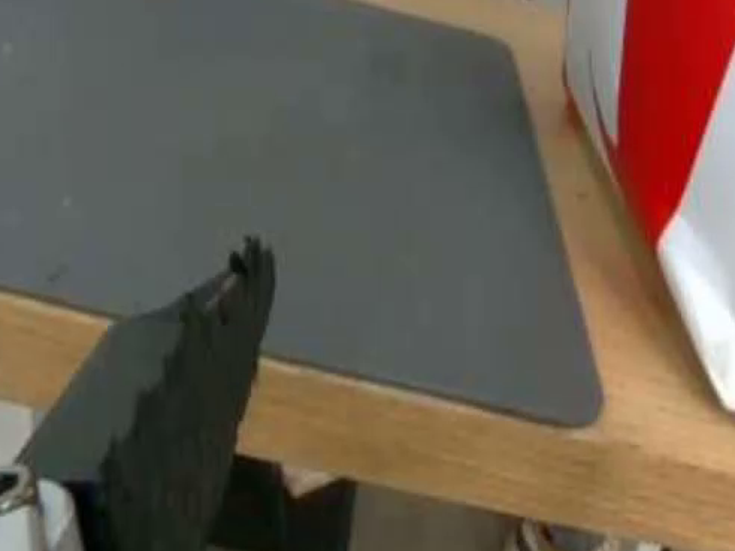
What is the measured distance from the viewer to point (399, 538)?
1.247 m

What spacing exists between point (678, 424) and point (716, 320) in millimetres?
26

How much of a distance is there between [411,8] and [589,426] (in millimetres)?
424

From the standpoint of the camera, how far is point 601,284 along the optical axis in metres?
0.241

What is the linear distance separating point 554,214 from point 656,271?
43 millimetres

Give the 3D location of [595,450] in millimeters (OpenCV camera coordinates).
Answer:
(56, 32, 174)

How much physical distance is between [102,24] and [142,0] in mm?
52

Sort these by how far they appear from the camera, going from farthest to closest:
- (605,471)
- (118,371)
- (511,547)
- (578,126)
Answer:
(511,547) → (578,126) → (605,471) → (118,371)

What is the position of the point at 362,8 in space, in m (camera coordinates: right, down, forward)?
(-0.002, -0.136, 0.500)

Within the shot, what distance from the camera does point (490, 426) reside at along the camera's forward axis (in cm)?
17.5

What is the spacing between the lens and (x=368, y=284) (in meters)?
0.212

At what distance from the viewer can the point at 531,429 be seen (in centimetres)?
17.4

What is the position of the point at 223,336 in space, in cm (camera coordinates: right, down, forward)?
(-2.2, 0.7, 11.9)

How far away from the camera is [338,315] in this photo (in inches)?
7.73

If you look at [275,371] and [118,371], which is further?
[275,371]

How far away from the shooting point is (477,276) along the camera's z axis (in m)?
0.227

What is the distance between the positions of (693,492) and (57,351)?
157mm

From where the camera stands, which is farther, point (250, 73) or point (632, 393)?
point (250, 73)

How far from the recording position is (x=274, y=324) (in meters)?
0.188

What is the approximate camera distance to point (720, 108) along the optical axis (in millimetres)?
190

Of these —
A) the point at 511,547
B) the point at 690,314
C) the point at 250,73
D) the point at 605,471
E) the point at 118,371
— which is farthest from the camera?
the point at 511,547

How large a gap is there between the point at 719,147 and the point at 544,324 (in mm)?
62
